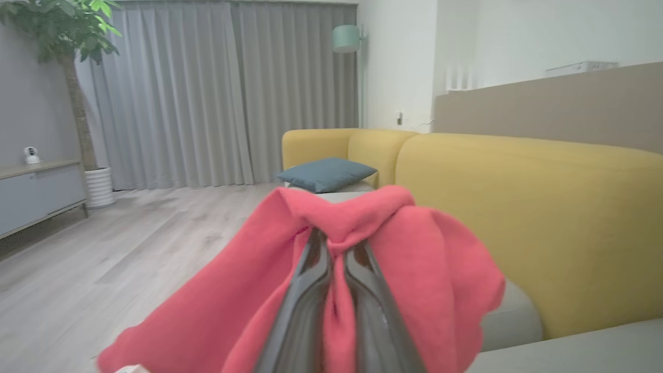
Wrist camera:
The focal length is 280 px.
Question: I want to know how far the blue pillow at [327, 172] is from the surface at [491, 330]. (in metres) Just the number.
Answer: 1.26

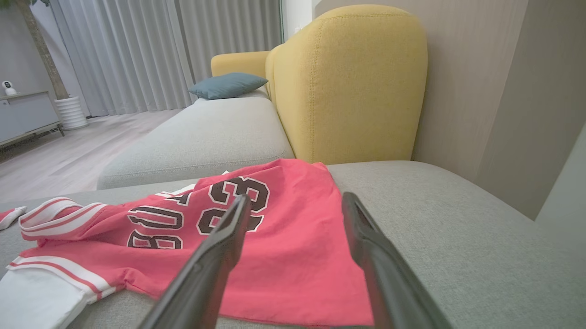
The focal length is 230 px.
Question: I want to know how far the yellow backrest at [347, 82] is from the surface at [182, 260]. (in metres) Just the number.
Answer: 0.47

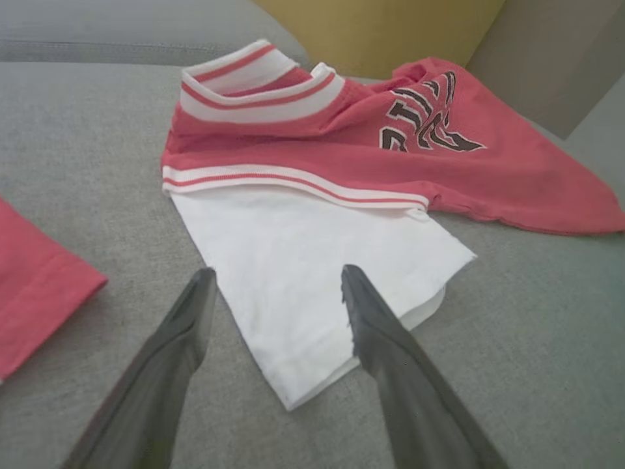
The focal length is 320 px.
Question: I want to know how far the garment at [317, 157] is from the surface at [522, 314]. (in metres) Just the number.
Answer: 0.15

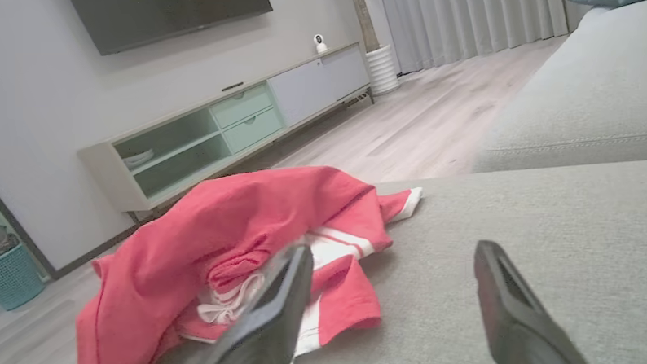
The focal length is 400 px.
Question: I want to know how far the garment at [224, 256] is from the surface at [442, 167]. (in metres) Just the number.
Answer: 1.31

